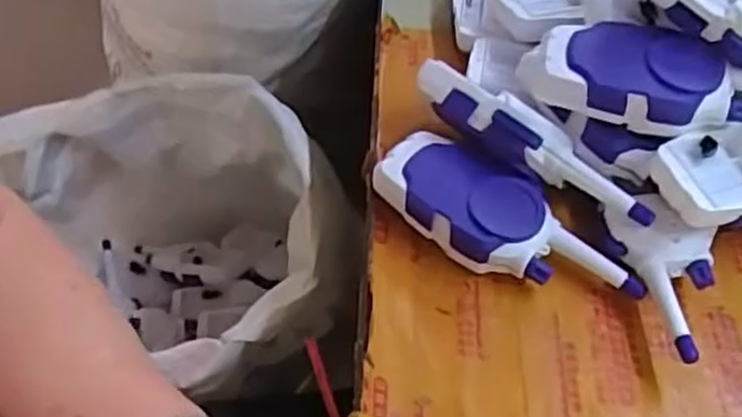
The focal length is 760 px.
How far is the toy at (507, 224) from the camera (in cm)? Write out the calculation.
Opposite edges: (434, 133), (633, 296)
Real span: about 15.1 cm
Apparent span = sqrt((633 - 434)^2 + (296 - 133)^2) = 257 px
Depth = focal length * real span / apparent span = 760 * 15.1 / 257 = 44.7 cm
